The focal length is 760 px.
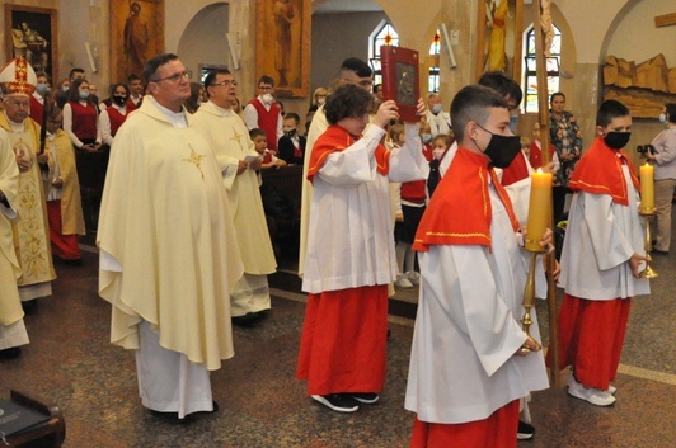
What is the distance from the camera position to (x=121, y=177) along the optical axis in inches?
161

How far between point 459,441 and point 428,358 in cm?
31

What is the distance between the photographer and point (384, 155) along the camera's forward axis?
446cm

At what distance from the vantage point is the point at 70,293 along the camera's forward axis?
6855 mm

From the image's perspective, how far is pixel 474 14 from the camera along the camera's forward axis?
861 cm

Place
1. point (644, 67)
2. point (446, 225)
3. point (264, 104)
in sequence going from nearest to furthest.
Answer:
point (446, 225) < point (264, 104) < point (644, 67)

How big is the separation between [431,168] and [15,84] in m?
3.63

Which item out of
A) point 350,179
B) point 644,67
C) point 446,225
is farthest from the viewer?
point 644,67

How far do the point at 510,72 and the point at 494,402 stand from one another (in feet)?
24.2

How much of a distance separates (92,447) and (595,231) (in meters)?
2.89

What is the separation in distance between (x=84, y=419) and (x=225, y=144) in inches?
95.8

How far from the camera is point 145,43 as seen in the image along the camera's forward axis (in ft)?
45.0

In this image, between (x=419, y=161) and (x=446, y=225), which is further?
(x=419, y=161)

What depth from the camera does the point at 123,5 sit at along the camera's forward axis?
13.2 meters

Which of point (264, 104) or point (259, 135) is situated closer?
point (259, 135)

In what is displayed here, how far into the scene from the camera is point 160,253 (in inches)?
160

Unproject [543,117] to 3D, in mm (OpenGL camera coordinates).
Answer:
(1074, 558, -3879)

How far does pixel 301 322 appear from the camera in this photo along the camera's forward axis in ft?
19.7

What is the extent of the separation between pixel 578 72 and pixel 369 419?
35.0 ft

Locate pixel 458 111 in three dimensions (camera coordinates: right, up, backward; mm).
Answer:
(448, 422, -2785)

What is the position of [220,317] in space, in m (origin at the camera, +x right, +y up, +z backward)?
(-0.65, -0.52, -4.23)

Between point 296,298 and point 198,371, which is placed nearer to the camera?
point 198,371

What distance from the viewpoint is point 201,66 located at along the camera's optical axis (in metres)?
19.3
